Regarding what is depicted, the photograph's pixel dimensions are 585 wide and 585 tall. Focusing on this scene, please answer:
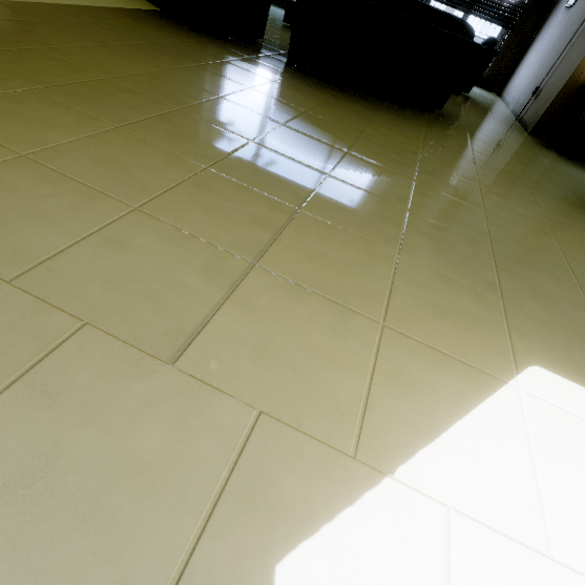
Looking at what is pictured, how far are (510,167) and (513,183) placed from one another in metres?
0.53

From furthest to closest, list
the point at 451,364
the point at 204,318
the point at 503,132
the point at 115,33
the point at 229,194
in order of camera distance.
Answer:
the point at 503,132 → the point at 115,33 → the point at 229,194 → the point at 451,364 → the point at 204,318

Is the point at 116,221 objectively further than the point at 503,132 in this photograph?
No

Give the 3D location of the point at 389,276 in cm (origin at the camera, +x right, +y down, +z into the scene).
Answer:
(40, -7, 139)

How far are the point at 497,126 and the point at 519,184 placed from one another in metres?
2.51

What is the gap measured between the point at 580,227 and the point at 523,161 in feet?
4.84

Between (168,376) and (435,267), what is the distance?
1.24 metres

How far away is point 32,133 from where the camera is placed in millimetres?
1415

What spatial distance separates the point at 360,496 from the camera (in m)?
0.75

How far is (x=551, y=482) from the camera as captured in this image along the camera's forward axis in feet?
2.97

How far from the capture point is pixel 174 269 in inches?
42.7

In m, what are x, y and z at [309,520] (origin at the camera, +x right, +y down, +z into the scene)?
(0.03, 0.47, 0.69)

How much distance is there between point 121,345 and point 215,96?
218cm

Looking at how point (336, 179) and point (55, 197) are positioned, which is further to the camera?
point (336, 179)

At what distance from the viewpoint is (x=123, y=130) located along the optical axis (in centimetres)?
165

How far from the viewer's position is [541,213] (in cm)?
253

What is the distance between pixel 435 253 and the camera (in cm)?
163

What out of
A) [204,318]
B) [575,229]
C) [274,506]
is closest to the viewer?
[274,506]

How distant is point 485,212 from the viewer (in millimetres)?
2220

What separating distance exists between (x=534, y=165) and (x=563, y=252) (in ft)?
6.98

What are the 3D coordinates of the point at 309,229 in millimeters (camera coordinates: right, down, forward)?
(75, -277, 1477)

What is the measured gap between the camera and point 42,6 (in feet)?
9.16

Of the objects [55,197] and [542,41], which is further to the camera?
[542,41]
